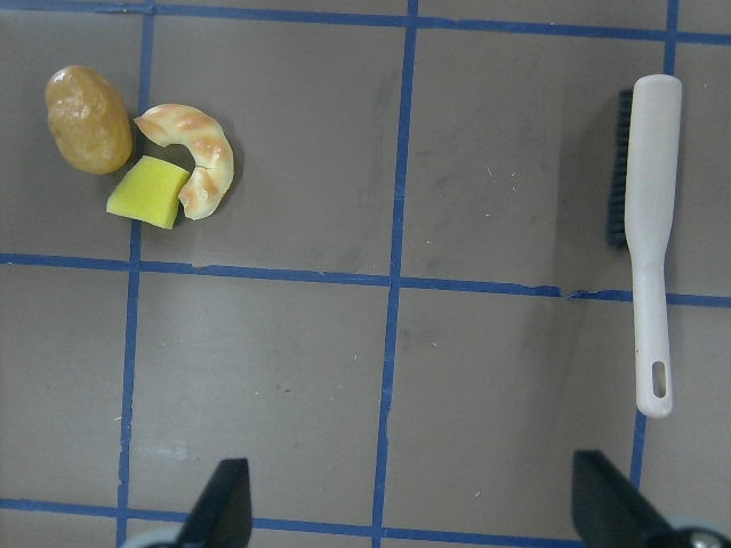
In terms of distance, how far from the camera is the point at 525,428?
0.494 metres

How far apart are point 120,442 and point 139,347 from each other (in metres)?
0.093

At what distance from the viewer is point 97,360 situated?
50.1 centimetres

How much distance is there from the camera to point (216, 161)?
46.7cm

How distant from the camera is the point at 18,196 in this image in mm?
498

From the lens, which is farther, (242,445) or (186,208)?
(242,445)

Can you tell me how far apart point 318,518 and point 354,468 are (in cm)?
6.0

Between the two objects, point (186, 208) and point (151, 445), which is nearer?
point (186, 208)

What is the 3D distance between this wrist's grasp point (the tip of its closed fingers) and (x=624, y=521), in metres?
0.063

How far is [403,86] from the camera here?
483 millimetres

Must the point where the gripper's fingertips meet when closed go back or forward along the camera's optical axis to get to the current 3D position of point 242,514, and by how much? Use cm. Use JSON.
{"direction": "back", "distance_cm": 2.3}

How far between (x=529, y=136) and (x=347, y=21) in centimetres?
19.6

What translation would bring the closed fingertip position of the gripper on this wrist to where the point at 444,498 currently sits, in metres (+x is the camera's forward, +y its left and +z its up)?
(0.338, -0.061, -0.152)

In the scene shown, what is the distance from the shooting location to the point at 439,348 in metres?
0.493

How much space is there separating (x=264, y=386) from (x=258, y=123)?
24.4cm

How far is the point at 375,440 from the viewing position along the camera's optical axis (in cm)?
49.8

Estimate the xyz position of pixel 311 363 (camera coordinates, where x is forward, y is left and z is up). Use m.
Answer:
(0.496, 0.052, -0.082)

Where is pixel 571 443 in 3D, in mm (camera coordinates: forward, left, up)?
(494, -191, -157)

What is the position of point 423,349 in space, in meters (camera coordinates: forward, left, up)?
(0.493, -0.052, -0.069)

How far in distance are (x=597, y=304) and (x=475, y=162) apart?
17.2 centimetres

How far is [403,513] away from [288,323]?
0.210 metres

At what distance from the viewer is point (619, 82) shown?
18.81 inches

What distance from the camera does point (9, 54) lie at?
492 mm

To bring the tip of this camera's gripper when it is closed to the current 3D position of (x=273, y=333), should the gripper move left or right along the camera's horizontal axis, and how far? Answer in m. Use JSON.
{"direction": "left", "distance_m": 0.100}
